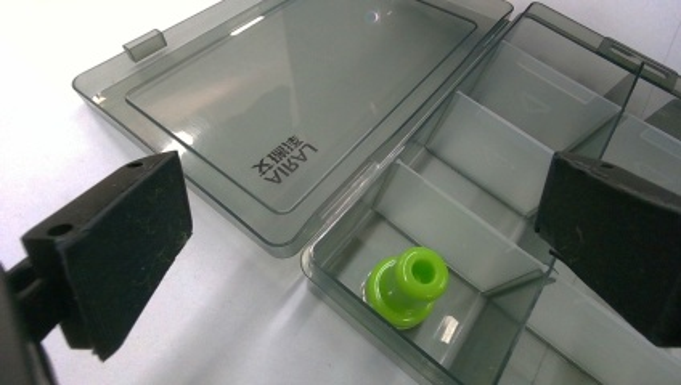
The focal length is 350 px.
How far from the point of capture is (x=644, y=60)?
0.179m

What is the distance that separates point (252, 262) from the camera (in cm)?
14.3

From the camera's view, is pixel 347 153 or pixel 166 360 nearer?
pixel 166 360

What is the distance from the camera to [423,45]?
0.729 ft

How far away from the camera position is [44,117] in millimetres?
160

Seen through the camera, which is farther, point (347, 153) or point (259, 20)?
point (259, 20)

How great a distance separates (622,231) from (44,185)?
0.643 feet

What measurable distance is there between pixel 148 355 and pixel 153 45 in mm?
151

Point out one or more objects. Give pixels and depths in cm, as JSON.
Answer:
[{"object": "small lime-green plastic spool", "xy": [407, 286], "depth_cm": 10.8}]

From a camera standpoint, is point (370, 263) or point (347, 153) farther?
point (347, 153)

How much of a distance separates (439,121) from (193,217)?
4.69 inches

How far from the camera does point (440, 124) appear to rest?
16.6 cm

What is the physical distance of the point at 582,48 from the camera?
19.0 cm

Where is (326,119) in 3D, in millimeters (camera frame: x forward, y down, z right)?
(183, -38, -7)

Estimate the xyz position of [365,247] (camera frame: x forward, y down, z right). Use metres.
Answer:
(0.153, 0.024, 0.011)

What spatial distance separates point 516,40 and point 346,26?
0.338ft

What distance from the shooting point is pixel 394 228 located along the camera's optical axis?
0.159 meters

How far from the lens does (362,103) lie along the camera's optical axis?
7.56 inches
